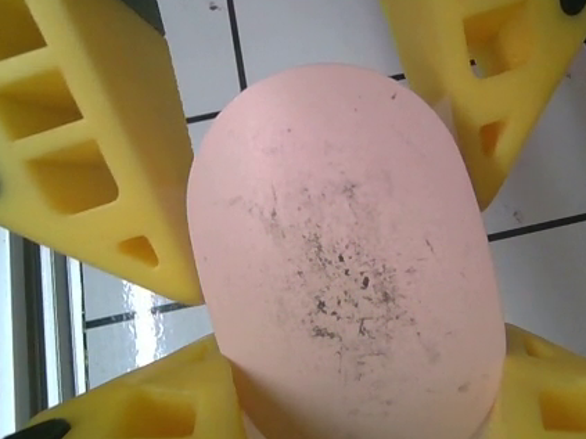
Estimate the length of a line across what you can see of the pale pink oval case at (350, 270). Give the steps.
Physical size ≈ 3.9 cm
Opposite edges: (208, 306), (485, 237)
Apparent size = √((485 - 208)² + (306 - 237)²) = 285 px
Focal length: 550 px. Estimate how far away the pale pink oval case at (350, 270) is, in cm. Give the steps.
Distance = focal length · physical size / apparent size = 550 · 3.9 / 285 = 7.5 cm
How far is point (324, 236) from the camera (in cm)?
7.3
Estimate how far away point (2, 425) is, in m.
0.259
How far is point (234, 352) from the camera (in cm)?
7.5
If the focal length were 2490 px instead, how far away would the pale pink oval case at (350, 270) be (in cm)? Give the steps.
Distance = focal length · physical size / apparent size = 2490 · 3.9 / 285 = 34.1 cm
